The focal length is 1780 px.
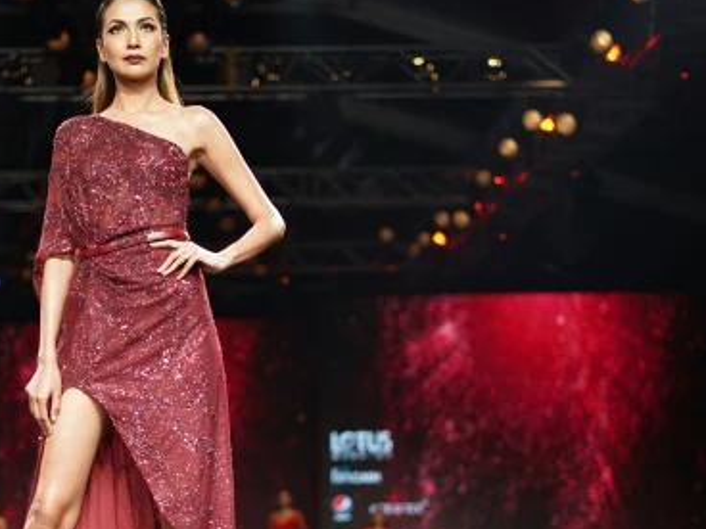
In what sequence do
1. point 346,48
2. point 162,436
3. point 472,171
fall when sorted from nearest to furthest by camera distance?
point 162,436
point 346,48
point 472,171

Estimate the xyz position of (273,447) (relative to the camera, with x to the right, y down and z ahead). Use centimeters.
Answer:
(-72, 165, 1596)

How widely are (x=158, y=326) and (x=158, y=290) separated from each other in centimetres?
7

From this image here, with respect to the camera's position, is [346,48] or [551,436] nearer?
[346,48]

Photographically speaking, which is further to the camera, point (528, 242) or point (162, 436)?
point (528, 242)

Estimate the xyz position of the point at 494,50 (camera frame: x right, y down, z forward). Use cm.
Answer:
(84, -128, 1075)

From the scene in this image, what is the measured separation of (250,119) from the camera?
12.5m

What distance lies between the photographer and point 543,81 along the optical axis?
11.0 meters

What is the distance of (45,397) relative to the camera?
3.13 meters

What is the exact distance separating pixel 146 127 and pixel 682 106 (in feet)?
26.2

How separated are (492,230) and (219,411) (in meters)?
11.0

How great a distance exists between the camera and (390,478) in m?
15.3

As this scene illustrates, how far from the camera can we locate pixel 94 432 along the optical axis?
3.15 metres

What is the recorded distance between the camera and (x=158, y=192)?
320 cm

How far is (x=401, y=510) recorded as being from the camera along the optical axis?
15.2 metres

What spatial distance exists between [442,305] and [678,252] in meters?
2.04

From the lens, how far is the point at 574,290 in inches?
606

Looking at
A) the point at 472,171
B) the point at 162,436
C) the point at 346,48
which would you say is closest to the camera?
the point at 162,436

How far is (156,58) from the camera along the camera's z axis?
3314 mm

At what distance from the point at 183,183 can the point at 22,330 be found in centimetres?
1254

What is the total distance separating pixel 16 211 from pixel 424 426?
13.0 feet

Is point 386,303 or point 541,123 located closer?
point 541,123

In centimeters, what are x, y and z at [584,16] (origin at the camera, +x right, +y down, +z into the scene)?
(136, -146, 1064)
